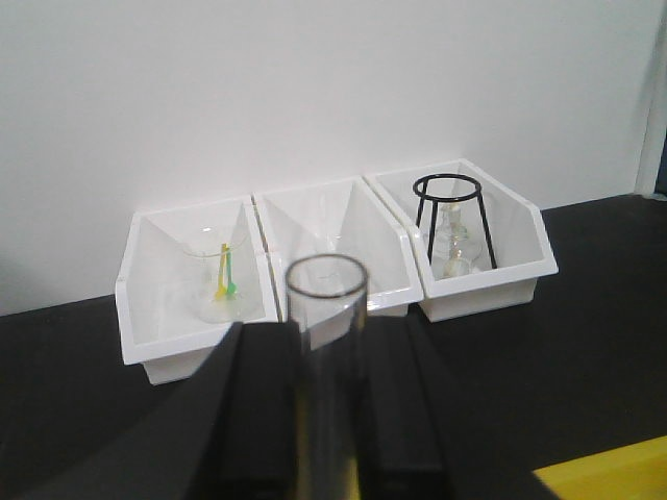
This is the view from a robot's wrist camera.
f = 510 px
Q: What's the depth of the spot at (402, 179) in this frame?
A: 74.3 centimeters
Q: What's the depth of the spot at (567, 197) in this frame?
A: 84.4 centimeters
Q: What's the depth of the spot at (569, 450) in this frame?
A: 44.3 centimeters
